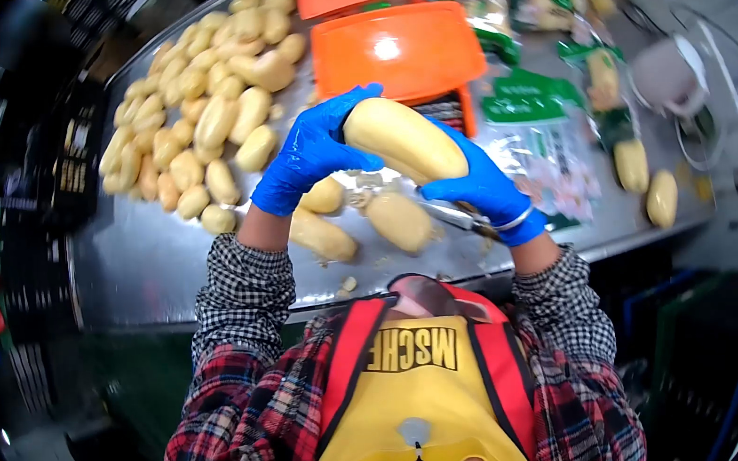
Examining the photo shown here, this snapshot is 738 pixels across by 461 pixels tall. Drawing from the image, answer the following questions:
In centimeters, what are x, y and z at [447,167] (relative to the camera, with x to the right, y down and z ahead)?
(8.0, -6.6, 28.7)

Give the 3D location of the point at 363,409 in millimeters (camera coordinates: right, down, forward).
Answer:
(-6, 127, 179)

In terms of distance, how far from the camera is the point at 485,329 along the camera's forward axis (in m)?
0.203

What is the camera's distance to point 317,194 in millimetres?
526

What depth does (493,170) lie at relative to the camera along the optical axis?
0.299 meters

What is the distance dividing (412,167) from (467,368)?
19.9 centimetres

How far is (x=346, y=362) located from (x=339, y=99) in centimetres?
24.7

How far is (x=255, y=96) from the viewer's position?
575 millimetres

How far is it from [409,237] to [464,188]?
0.731ft

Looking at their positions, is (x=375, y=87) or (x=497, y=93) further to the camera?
(x=497, y=93)

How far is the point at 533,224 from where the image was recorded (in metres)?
0.293

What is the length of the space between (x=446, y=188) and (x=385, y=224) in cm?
23.1

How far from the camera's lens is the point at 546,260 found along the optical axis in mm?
294

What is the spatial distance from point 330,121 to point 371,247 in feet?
1.028

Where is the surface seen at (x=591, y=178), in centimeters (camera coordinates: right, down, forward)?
(47.0, -11.9, 47.8)

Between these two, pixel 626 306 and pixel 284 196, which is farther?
pixel 626 306

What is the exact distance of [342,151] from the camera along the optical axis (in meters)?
0.287

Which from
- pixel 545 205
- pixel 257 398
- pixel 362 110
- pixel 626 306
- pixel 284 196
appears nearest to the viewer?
pixel 257 398

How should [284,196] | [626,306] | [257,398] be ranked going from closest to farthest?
[257,398] < [284,196] < [626,306]

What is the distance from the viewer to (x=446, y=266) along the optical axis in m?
0.527

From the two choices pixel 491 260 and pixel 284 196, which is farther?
pixel 491 260

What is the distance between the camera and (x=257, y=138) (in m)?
0.566

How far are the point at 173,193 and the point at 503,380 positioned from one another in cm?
76.9
